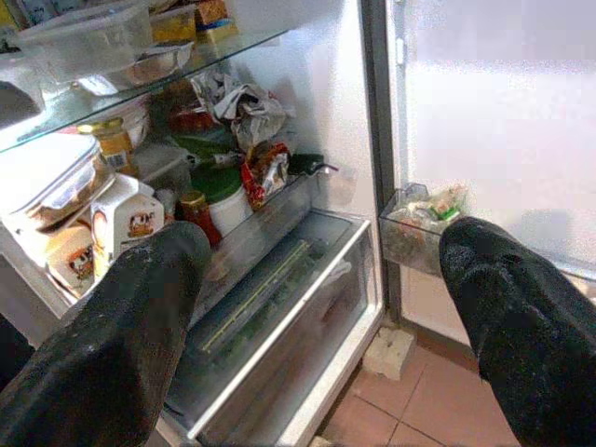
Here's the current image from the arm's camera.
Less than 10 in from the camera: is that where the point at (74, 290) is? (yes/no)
no
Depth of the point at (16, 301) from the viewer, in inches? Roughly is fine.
12 in
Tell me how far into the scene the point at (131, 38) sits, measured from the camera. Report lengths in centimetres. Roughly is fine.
44 cm
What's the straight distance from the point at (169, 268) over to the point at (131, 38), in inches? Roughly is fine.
18 in
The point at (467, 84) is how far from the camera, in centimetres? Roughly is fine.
51 cm
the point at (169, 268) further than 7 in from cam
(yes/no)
no
